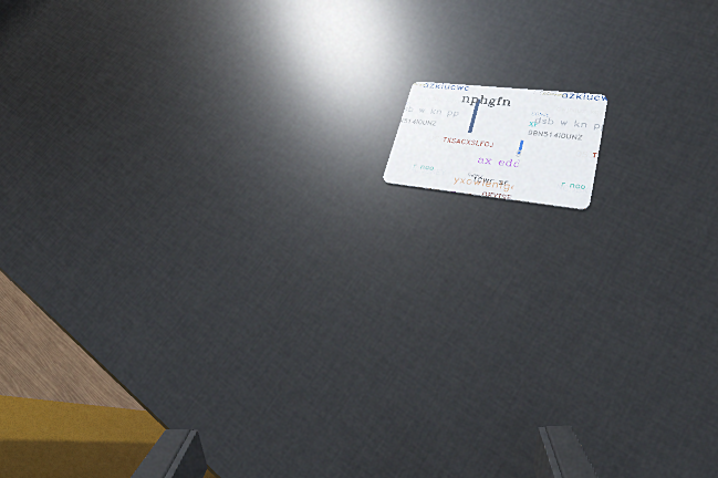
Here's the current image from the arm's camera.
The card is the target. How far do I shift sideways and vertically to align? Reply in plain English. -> I'd say 46 millimeters right and 37 millimeters up.
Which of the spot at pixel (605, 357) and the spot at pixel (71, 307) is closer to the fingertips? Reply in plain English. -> The spot at pixel (605, 357) — that one's closer.
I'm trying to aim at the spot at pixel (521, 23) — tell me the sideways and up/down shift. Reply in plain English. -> 60 millimeters right and 84 millimeters up to line up with the spot at pixel (521, 23).
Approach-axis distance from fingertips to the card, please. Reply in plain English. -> Roughly 132 millimeters ahead of the tips.
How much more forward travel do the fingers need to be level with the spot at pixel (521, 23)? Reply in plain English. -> Something like 177 millimeters.
